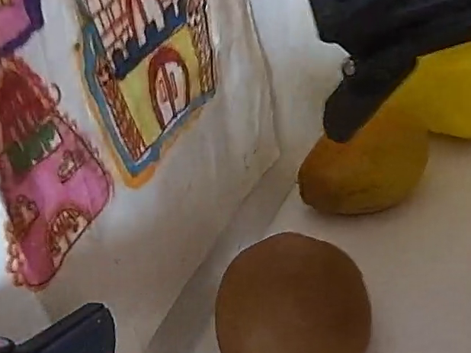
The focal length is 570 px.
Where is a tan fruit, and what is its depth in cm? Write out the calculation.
Pixel: (363, 174)
Endpoints: (301, 198), (428, 137)
Size in the image = sqrt((428 - 301)^2 + (198 - 137)^2) = 141 px
Physical size: about 7.5 cm
Distance = focal length * physical size / size in the image = 570 * 7.5 / 141 = 30.3 cm
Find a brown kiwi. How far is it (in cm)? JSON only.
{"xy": [295, 316], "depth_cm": 18.0}
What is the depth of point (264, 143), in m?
0.290
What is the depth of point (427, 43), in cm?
16.9
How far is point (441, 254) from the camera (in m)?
0.254
